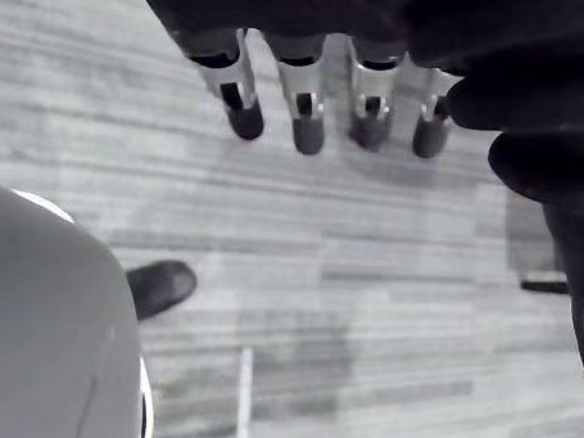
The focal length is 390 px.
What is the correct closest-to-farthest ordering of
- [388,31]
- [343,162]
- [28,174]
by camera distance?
[388,31]
[28,174]
[343,162]

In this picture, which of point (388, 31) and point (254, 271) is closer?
point (388, 31)

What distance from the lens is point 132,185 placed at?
60.0 cm

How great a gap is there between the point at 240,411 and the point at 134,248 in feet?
0.968

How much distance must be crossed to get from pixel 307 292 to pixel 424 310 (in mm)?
250

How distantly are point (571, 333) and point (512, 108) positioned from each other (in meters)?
1.079

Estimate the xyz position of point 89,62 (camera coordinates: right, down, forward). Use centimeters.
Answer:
(-29.0, -22.6, 60.3)

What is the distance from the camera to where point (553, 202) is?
6.4 centimetres

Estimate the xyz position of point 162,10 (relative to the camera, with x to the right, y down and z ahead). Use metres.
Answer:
(-0.028, -0.046, 0.091)

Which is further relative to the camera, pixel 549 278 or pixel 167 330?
pixel 549 278

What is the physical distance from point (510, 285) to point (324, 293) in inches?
17.90

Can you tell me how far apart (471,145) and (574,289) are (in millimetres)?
825

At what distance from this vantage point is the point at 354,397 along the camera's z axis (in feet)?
2.200

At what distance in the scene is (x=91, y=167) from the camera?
0.588 m

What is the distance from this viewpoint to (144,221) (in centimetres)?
59.9

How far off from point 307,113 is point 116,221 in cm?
49.7

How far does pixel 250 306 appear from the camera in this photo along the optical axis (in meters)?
0.631

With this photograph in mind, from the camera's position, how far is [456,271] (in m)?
0.772

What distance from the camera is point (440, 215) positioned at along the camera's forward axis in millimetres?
774

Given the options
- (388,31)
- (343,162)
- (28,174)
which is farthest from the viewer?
(343,162)

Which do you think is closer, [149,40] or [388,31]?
[388,31]

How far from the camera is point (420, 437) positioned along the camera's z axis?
70.3 centimetres

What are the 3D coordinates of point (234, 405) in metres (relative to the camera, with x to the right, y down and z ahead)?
(-0.087, 0.286, 0.607)
